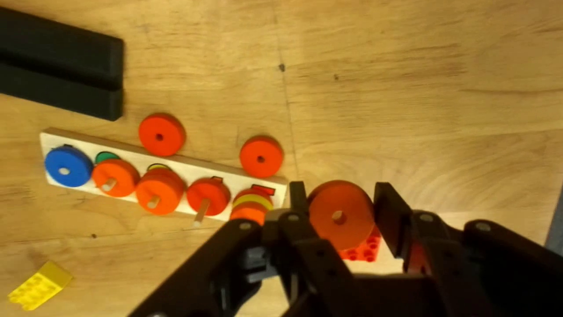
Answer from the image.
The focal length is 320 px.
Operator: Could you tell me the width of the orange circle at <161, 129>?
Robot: Close to 36 millimeters.
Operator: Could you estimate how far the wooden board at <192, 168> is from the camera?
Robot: The camera is 281 millimeters from the wooden board at <192, 168>.
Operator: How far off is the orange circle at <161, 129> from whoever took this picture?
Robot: The orange circle at <161, 129> sits about 267 millimeters away.
